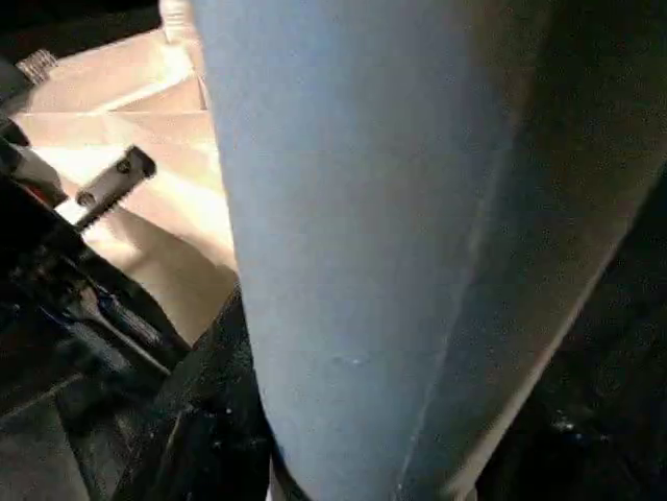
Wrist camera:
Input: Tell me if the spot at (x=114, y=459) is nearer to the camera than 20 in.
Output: Yes
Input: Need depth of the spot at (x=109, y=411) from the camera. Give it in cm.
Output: 21.4 cm, roughly.
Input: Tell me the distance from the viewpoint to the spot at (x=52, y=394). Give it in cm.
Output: 22.3 cm.
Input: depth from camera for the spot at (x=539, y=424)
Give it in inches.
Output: 2.8 in.
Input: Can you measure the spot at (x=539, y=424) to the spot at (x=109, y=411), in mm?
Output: 218 mm or so.
